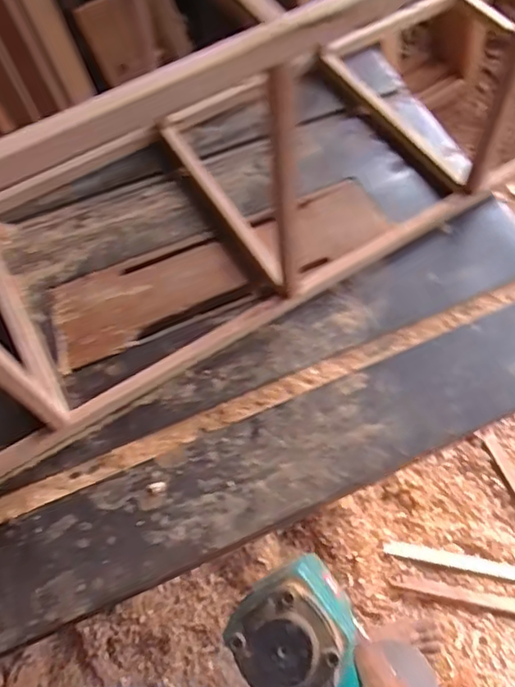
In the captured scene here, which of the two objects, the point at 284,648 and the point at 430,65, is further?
the point at 430,65

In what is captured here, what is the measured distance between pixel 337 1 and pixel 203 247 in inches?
17.38

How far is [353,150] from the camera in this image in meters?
0.86

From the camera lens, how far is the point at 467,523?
1.29m

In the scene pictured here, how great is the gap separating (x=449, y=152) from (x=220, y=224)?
35.5 cm

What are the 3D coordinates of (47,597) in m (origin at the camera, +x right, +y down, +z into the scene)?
(-0.206, 0.246, 0.622)

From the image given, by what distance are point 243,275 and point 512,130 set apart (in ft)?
4.92

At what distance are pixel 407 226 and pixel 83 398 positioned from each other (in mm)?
455

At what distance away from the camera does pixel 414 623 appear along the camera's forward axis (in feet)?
3.87

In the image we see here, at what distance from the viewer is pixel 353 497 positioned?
1.27 m

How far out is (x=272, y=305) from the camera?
0.71 metres

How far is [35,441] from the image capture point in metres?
0.67

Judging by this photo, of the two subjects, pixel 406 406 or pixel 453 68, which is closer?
pixel 406 406

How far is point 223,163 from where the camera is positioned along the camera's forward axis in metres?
0.86

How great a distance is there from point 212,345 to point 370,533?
29.09 inches

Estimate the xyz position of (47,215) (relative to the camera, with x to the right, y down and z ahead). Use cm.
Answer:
(-30.8, -19.1, 85.5)

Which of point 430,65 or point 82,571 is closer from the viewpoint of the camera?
point 82,571

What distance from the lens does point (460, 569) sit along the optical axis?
1.24m

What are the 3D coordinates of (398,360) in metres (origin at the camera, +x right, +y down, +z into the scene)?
(0.169, 0.018, 0.700)

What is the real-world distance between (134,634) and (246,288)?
849 mm

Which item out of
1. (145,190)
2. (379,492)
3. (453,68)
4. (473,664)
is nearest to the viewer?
(145,190)

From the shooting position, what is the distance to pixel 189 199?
83.3cm

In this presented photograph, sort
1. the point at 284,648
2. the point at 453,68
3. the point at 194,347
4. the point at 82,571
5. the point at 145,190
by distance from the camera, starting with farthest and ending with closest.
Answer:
the point at 453,68 > the point at 145,190 > the point at 194,347 > the point at 82,571 > the point at 284,648
